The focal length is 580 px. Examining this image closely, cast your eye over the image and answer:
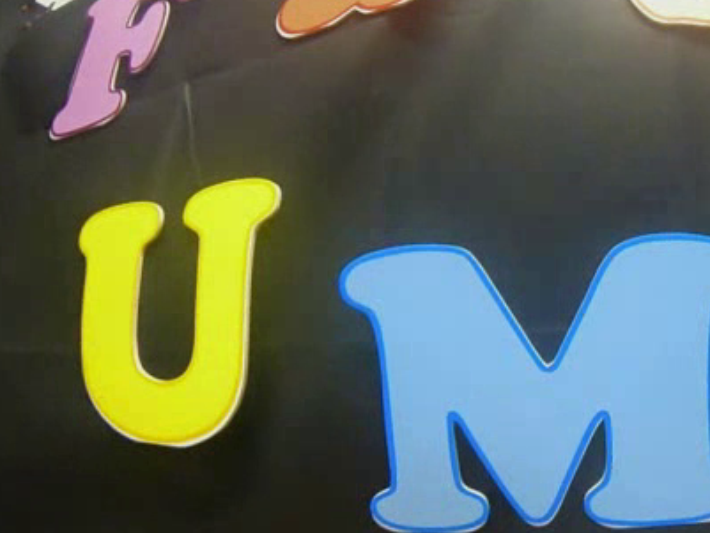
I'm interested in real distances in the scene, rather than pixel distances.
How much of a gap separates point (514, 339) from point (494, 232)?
0.339 feet

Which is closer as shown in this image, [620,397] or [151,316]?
[620,397]

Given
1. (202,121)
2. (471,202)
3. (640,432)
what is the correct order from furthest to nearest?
(202,121), (471,202), (640,432)

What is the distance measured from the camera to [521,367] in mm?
422

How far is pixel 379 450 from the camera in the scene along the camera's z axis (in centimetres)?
46.3

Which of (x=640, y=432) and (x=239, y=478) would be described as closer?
(x=640, y=432)

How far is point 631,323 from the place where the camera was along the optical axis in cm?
39.7

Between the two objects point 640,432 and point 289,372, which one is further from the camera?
point 289,372

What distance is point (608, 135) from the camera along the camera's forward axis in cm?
44.7

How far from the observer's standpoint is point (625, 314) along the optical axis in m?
0.400

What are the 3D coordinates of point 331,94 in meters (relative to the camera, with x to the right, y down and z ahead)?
(-0.039, -0.194, 0.558)

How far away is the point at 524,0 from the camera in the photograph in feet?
1.713

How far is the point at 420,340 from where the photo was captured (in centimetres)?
45.9

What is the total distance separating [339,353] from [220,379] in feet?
0.406

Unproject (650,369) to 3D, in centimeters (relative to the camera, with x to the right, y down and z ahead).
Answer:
(22.7, 9.0, 38.3)

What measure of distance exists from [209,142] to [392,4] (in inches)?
9.90

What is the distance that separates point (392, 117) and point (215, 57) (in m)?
0.260

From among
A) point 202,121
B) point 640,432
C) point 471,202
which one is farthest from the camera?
point 202,121

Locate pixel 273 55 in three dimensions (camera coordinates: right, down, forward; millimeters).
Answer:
(-118, -260, 593)

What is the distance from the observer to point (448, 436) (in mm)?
436

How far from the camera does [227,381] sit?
0.512 meters

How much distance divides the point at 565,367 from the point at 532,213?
150 mm

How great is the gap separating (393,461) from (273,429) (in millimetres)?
120
